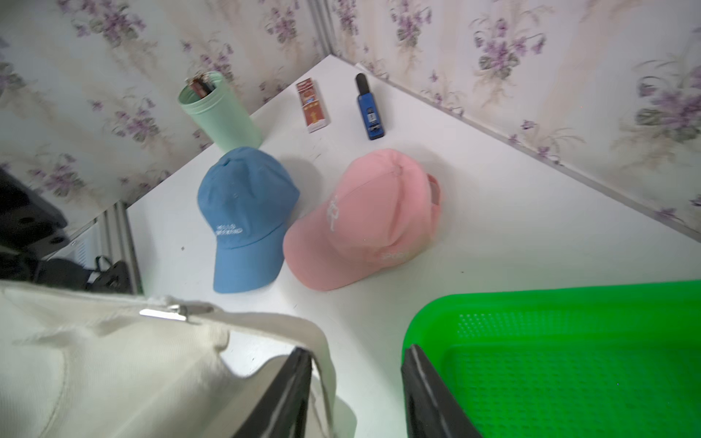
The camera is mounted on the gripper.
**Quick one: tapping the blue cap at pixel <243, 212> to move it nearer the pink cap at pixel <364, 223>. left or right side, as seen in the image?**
left

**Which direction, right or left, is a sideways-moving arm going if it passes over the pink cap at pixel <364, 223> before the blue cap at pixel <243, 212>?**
left

